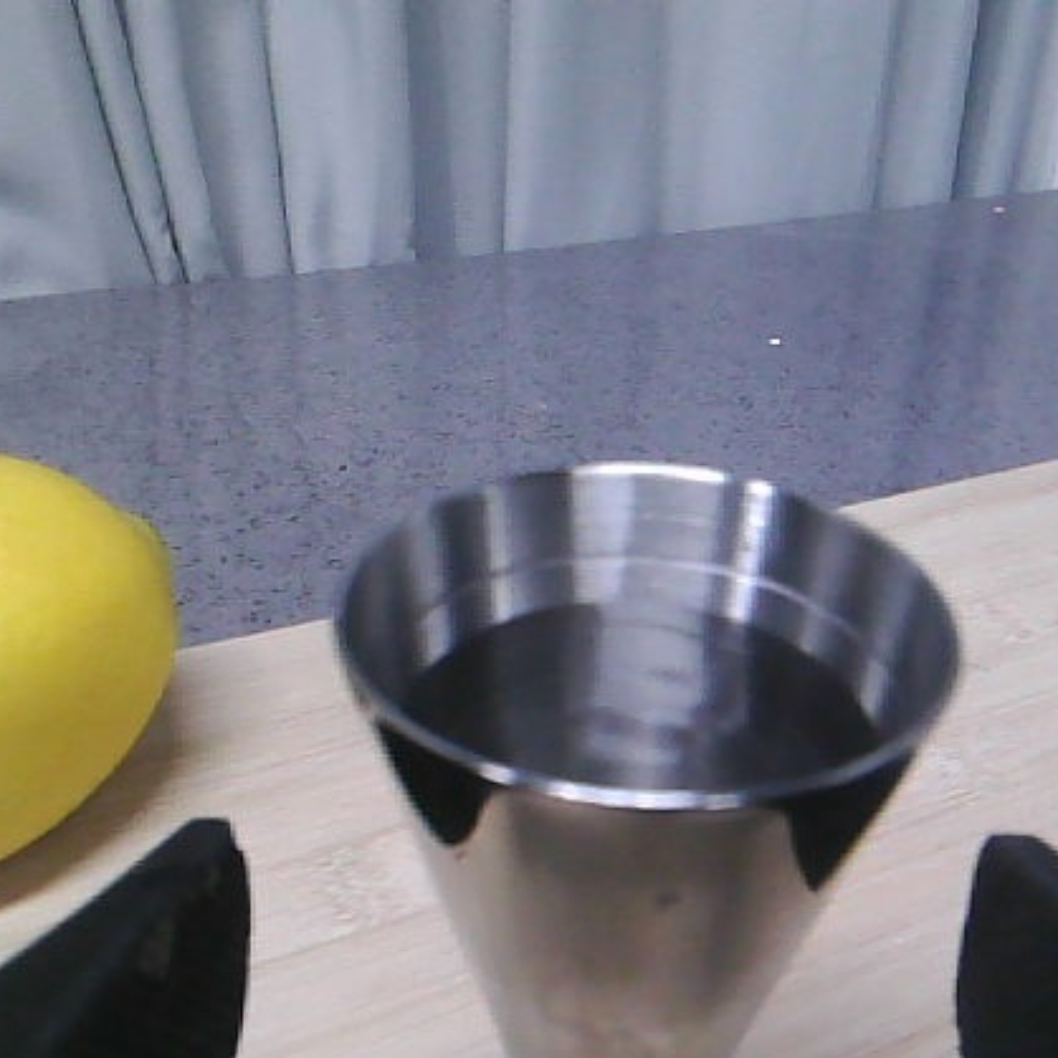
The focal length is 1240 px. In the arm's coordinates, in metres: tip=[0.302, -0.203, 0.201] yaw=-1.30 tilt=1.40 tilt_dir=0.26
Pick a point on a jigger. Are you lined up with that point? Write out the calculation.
Jigger: at (651, 684)
Spot straight below the gripper: (612, 911)
Gap right in the image ≈ 0.002 m
Gap up in the image ≈ 0.007 m
Image right, in the arm's axes = (cos(yaw), sin(yaw)) = (cos(-1.30), sin(-1.30)) = (0.267, -0.964)
Image up, in the arm's axes = (-sin(yaw), cos(yaw)) = (0.964, 0.267)
Move = gap right × image right + gap up × image up = 0.002 × (0.267, -0.964) + 0.007 × (0.964, 0.267) = (0.007, 0.000) m
New position = tip + move = (0.302, -0.203) + (0.007, 0.000) = (0.309, -0.203) m
Length of the move = √(0.007² + 0.000²) = 0.007 m
Lined up (within 0.02 m)? 0.007 < 0.02, so yes
